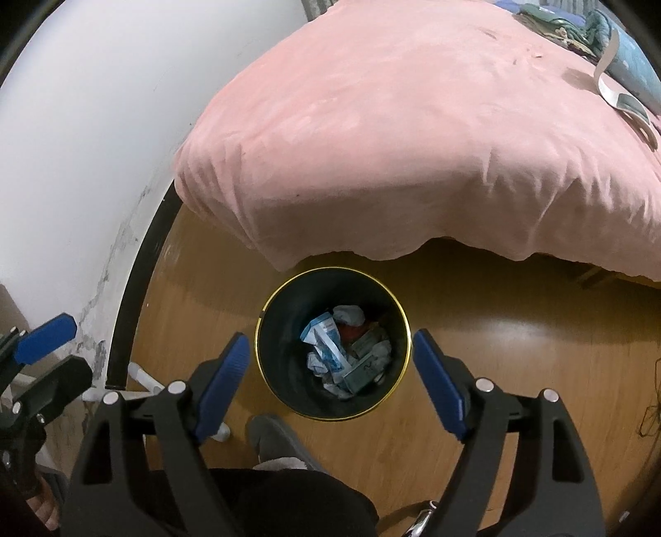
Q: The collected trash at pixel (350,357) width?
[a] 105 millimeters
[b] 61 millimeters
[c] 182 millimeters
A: [c]
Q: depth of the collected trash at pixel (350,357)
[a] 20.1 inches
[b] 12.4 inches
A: [a]
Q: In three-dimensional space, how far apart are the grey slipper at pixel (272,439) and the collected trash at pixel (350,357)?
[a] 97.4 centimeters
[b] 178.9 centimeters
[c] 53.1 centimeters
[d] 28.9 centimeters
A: [d]
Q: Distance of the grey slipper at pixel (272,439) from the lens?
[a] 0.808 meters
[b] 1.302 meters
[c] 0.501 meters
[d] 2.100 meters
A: [c]
